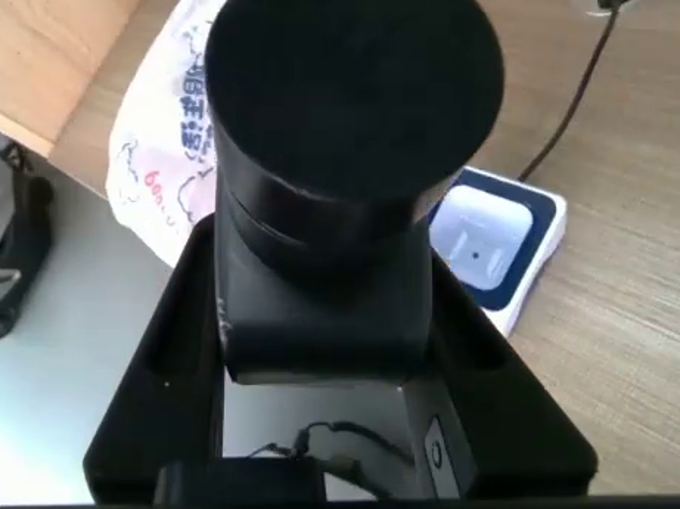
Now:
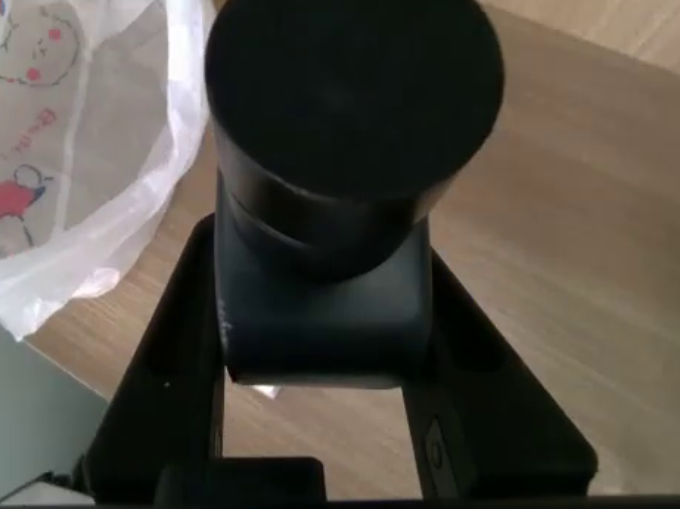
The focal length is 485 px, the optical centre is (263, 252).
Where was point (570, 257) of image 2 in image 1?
out of view
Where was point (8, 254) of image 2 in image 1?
hidden
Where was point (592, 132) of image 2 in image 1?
out of view
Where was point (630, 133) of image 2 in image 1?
out of view
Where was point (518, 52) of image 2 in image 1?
out of view
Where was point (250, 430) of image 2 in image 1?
hidden
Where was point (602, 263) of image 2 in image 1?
out of view
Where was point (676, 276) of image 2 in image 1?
out of view
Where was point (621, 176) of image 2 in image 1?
out of view
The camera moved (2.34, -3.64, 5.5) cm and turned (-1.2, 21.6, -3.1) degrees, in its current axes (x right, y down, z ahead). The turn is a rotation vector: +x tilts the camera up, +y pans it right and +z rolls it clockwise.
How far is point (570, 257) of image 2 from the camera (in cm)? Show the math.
Match in image 1: out of view, so can't triangulate
Estimated depth ≈ 37.3 cm
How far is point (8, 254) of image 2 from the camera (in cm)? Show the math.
Match in image 1: hidden, so can't triangulate
Estimated depth ≈ 42.3 cm
